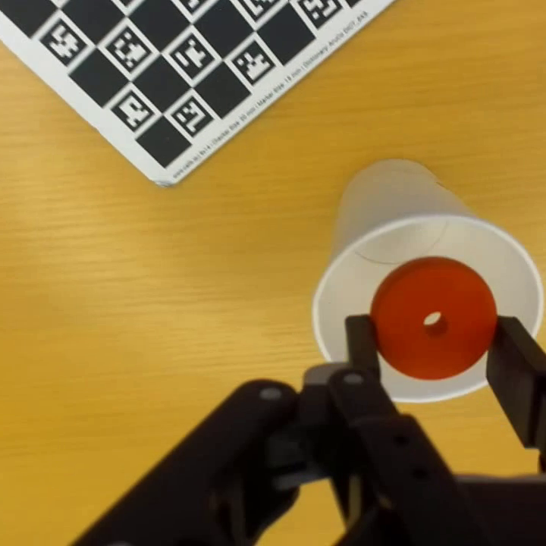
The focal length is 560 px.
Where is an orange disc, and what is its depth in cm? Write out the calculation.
Location: (433, 304)
Opposite edges: (421, 259), (449, 377)
Span in pixels = √((449 - 421)² + (377 - 259)²) = 121 px
Real span ≈ 3.7 cm
Depth = focal length · real span / span in pixels = 560 · 3.7 / 121 = 17.1 cm
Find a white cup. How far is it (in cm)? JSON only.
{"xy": [386, 221], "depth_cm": 18.9}
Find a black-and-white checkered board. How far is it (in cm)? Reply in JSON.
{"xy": [170, 69], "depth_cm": 26.0}
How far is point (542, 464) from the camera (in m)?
0.131
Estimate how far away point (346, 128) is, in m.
0.286
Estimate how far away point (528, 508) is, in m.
0.089
